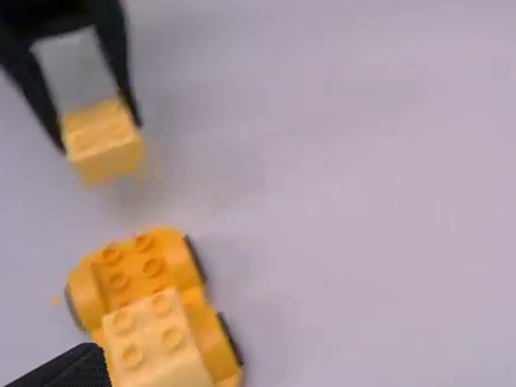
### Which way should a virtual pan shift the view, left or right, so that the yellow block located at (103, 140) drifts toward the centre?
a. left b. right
a. left

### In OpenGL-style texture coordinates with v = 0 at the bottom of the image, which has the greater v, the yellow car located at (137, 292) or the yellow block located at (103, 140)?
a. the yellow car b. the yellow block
b. the yellow block

